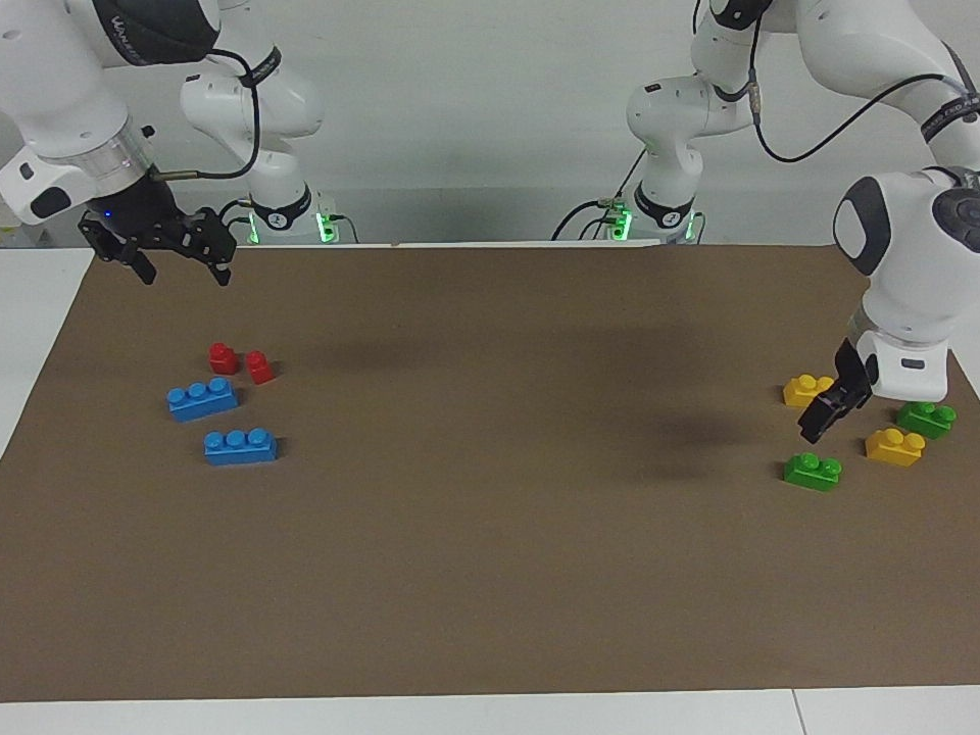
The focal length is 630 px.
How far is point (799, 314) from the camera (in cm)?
115.1
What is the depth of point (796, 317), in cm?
114.8
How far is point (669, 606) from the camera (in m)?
0.850
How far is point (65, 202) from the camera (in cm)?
55.1
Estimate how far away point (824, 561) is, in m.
0.887
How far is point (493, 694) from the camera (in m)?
0.781
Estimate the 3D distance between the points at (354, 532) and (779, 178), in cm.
172.3
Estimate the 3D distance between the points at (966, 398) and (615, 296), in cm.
61.0
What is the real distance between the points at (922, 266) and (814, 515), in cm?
47.4
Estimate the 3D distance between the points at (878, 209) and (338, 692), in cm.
82.1
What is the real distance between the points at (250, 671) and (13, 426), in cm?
57.0
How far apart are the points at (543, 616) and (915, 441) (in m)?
0.624
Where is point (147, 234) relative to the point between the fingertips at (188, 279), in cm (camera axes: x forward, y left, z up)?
-8.1, 0.5, 3.5
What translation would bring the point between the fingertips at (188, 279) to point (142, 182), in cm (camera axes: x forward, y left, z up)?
-14.2, -2.3, 7.1
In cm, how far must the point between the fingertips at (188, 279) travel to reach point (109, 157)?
20.5
